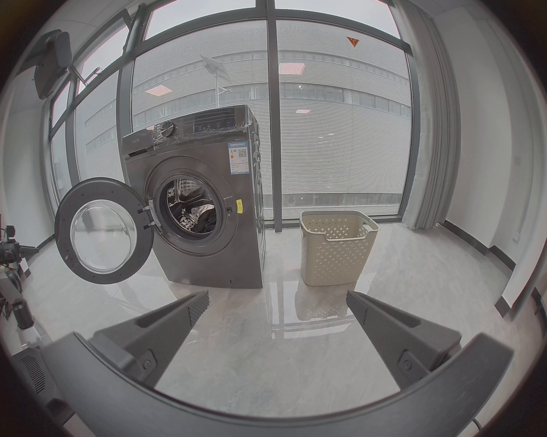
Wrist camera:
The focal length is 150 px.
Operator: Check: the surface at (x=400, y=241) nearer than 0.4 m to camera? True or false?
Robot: False.
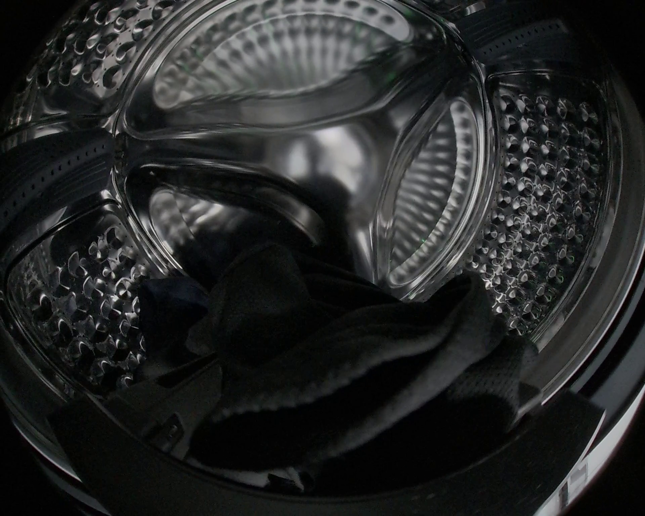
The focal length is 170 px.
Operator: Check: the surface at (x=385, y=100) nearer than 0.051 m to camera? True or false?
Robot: False.
